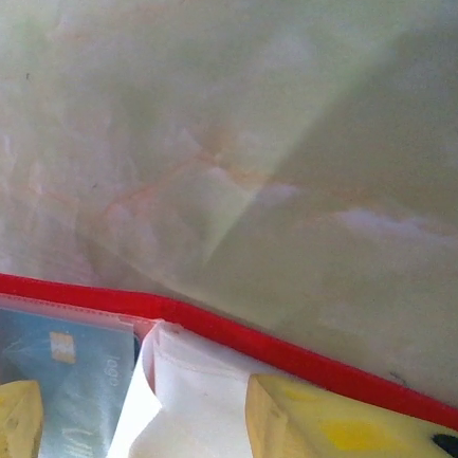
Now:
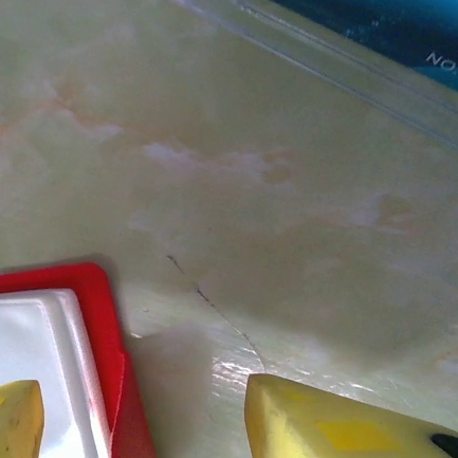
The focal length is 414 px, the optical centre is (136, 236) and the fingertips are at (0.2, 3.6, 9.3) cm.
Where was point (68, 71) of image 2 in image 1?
[213, 115]
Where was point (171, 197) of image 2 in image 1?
[392, 288]
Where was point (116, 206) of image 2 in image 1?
[300, 296]
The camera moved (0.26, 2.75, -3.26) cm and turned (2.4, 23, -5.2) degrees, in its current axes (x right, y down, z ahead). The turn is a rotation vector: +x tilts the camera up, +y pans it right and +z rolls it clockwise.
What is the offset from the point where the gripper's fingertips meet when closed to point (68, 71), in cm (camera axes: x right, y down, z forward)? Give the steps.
Match in image 1: (213, 115)
Lens distortion: small
With the camera's turn undone = (213, 115) rotated by (-2.4, -23, 5.2) degrees = (55, 133)
Shift in y = 133 − 71 = 62 px
Pixels from centre = 133 − 236 = -103 px
Depth = (focal length × move down − pixels from centre × move ahead) ÷ shift = (414 × 2.75 − (-103) × (-3.26)) ÷ 62 = (1138.5 − 335.78) ÷ 62 = 802.72 ÷ 62 = 12.9 cm
Right of the camera = (x − centre x) × depth ÷ focal length = (68 − 136) × 12.9 ÷ 414 = -2.1 cm
Down from the camera = (y − centre y) × depth ÷ focal length = (71 − 236) × 12.9 ÷ 414 = -5.1 cm
From the fingertips = (right, down, depth) − fingertips = (-2.1, -5.1, 12.9) − (0.2, 3.6, 9.3) = (-2.3, -8.7, 3.6) cm
Would closing now pinch that exact spot? no
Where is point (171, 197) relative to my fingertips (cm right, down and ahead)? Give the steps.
Match in image 1: (392, 288)
Lens distortion: small
With the camera's turn undone = (392, 288) rotated by (-2.4, -23, 5.2) degrees = (195, 311)
Shift in y = 311 − 197 = 114 px
Pixels from centre = 311 − 236 = 75 px
Depth = (focal length × move down − pixels from centre × move ahead) ÷ shift = (414 × 2.75 − 75 × (-3.26)) ÷ 114 = (1138.5 − (-244.5)) ÷ 114 = 1383 ÷ 114 = 12.1 cm
Right of the camera = (x − centre x) × depth ÷ focal length = (171 − 136) × 12.1 ÷ 414 = 1.0 cm
Down from the camera = (y − centre y) × depth ÷ focal length = (197 − 236) × 12.1 ÷ 414 = -1.1 cm
From the fingertips = (right, down, depth) − fingertips = (1.0, -1.1, 12.1) − (0.2, 3.6, 9.3) = (0.8, -4.7, 2.8) cm
Would closing now pinch that exact spot? no
